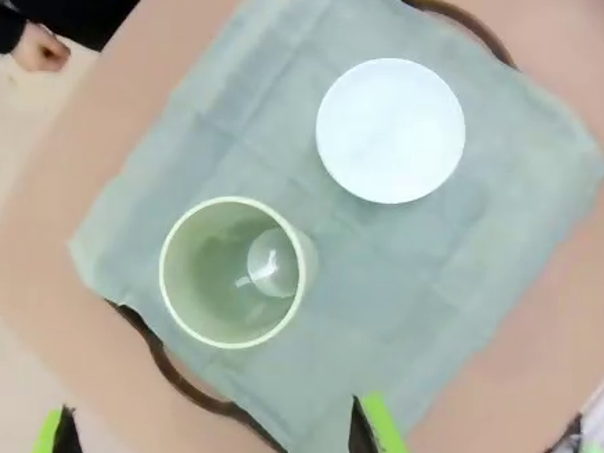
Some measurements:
(1) Straight-line distance, the light blue bowl @ (388, 129) to the spot at pixel (3, 263)? No need to be exact. Spell it out.
Solution: forty-three centimetres
(2) I'm wondering how far the pale green cup @ (232, 272) is from the spot at pixel (432, 277). No need to be exact. Spell it out.
Solution: seventeen centimetres
(3) So how far away from us is the green mat @ (453, 263) in this picture? No need to be exact. Spell it out.
Solution: forty-two centimetres
(4) Tell me how far into the scene the pale green cup @ (232, 272) sits, measured from the camera. No need to be exact. Spell it out.
Solution: forty-three centimetres
